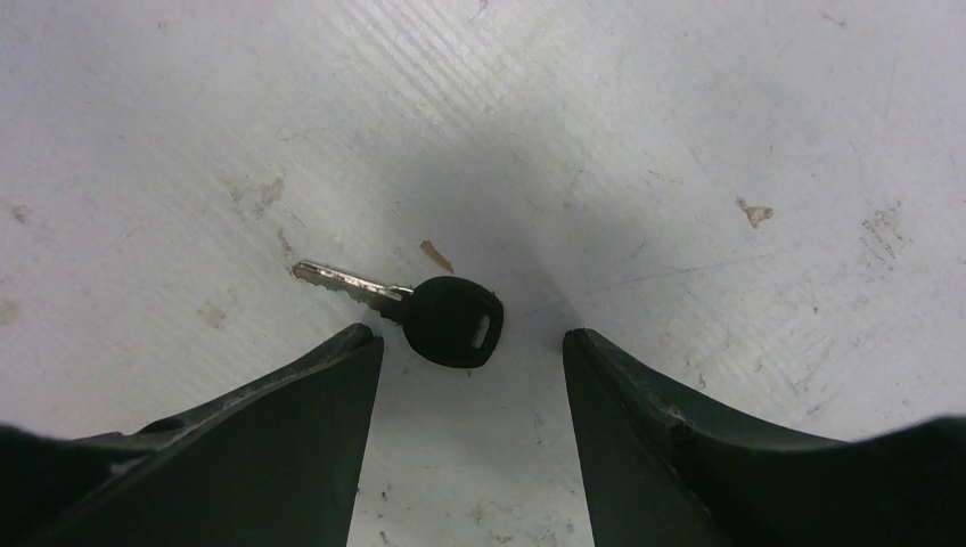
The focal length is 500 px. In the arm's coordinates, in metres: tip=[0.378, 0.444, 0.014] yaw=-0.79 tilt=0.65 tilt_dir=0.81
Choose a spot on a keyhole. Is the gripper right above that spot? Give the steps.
Keyhole: pixel (484, 319)
Where the gripper would land: (469, 333)
Error right in the picture ≈ 0.006 m
Error up in the picture ≈ 0.004 m
Picture right, in the arm's axes = (cos(yaw), sin(yaw)) = (cos(-0.79), sin(-0.79)) = (0.704, -0.710)
Picture up, in the arm's axes = (-sin(yaw), cos(yaw)) = (0.710, 0.704)
Move = error right × picture right + error up × picture up = 0.006 × (0.704, -0.710) + 0.004 × (0.710, 0.704) = (0.007, -0.001) m
Target = tip + move = (0.378, 0.444) + (0.007, -0.001) = (0.385, 0.443) m
Length of the move = √(0.007² + (-0.001)²) = 0.007 m
Lined up (within 0.02 m)? 0.007 < 0.02, so yes
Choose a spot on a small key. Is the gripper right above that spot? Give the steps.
Small key: pixel (448, 312)
Where the gripper would land: (469, 333)
Error right in the picture ≈ -0.006 m
Error up in the picture ≈ 0.007 m
Picture right, in the arm's axes = (cos(yaw), sin(yaw)) = (cos(-0.79), sin(-0.79)) = (0.704, -0.710)
Picture up, in the arm's axes = (-sin(yaw), cos(yaw)) = (0.710, 0.704)
Move = error right × picture right + error up × picture up = -0.006 × (0.704, -0.710) + 0.007 × (0.710, 0.704) = (0.001, 0.009) m
Target = tip + move = (0.378, 0.444) + (0.001, 0.009) = (0.379, 0.453) m
Length of the move = √(0.001² + 0.009²) = 0.009 m
Lined up (within 0.02 m)? 0.009 < 0.02, so yes
